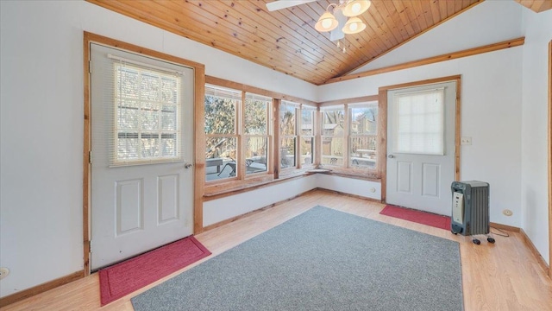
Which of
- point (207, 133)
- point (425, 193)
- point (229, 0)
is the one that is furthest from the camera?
point (425, 193)

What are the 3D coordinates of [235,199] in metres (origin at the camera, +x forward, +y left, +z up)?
(3.38, 0.63, -0.68)

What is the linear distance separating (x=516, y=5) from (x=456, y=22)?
0.66 meters

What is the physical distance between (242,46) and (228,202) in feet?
7.68

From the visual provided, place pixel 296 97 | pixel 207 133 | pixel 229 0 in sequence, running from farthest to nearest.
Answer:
pixel 296 97
pixel 207 133
pixel 229 0

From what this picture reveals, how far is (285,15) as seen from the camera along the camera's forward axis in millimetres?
2832

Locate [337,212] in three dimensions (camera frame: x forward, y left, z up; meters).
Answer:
(3.76, -1.08, -0.99)

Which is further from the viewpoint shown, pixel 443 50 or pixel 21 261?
pixel 443 50

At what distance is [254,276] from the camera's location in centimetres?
203

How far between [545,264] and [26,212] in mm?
4754

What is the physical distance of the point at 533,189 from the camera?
2.57 m

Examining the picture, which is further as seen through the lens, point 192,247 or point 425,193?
point 425,193

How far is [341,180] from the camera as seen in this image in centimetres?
486

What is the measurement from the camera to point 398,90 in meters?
4.00

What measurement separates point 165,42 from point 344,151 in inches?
153

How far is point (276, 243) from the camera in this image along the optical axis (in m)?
2.67

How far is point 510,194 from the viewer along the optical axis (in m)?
3.04

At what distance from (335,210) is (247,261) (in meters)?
2.09

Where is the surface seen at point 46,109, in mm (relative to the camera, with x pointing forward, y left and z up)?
(1842, 1964, 394)

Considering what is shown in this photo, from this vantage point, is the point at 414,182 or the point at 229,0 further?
the point at 414,182

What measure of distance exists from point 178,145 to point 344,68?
3721 mm

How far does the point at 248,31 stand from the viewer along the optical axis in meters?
2.94

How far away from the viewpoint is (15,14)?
1704 mm
